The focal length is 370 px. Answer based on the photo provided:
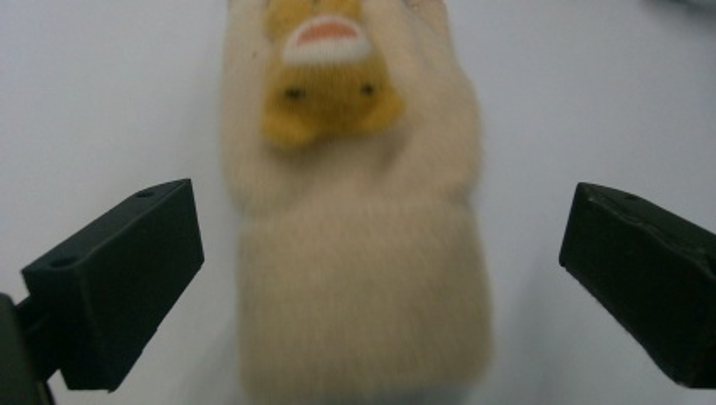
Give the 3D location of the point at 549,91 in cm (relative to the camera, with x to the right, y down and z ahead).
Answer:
(9.2, -5.3, 17.5)

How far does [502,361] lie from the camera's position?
133 mm

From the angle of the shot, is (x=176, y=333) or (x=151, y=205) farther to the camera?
(x=176, y=333)

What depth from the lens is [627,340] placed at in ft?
0.449

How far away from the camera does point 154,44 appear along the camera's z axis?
0.179 metres

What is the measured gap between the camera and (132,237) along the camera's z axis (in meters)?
0.064

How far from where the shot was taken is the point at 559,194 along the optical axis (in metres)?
0.156

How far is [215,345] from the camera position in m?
0.132

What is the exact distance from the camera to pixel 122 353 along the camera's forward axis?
2.39 inches

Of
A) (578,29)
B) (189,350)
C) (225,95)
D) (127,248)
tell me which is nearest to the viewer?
(127,248)

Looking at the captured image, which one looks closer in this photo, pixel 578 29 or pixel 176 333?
pixel 176 333

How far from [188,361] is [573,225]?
12.9 centimetres

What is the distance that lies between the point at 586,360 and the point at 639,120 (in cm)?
11.5

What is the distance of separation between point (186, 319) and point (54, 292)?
0.089 meters

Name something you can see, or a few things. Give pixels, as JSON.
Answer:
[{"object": "glove", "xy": [355, 253]}]

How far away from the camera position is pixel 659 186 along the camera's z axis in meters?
0.159

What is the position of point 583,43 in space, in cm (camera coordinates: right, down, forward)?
(11.6, -8.3, 18.8)

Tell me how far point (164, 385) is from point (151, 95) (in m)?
0.124
